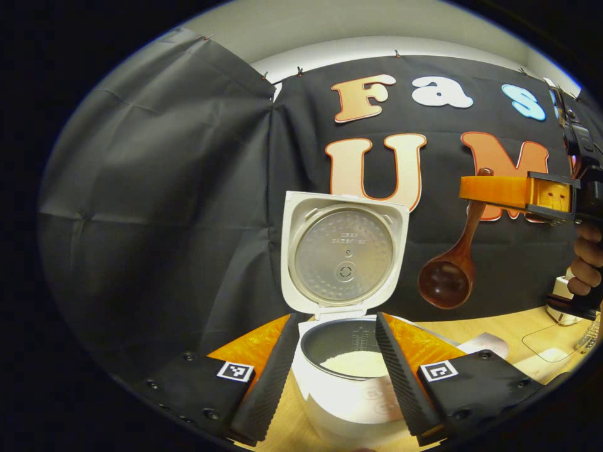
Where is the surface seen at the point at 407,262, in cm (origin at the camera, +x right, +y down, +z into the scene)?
(30.2, 12.2, 51.2)

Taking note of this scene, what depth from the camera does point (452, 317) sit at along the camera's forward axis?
464mm

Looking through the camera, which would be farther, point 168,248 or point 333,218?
point 168,248

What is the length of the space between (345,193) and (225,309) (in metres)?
0.574

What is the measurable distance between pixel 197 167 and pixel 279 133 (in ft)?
1.408

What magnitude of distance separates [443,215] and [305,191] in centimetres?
48.7

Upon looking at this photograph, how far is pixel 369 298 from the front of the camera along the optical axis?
364 millimetres

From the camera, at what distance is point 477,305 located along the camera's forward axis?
414mm

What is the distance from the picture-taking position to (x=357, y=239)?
34.3cm

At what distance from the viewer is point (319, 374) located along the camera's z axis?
169 millimetres

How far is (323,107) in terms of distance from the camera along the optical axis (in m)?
0.695

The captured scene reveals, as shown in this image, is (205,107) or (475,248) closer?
(475,248)

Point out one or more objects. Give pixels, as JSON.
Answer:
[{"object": "dark wooden spoon", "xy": [448, 279]}, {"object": "clear mat", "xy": [546, 345]}, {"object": "wooden table", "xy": [499, 327]}, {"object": "white rice cooker", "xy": [349, 402]}]

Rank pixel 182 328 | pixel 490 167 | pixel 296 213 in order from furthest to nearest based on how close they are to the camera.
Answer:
pixel 182 328 > pixel 490 167 > pixel 296 213

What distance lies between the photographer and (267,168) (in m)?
0.781

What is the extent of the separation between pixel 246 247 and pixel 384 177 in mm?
508

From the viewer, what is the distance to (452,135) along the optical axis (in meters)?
0.415

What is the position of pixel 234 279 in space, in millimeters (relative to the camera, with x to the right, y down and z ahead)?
(-224, 193, 614)
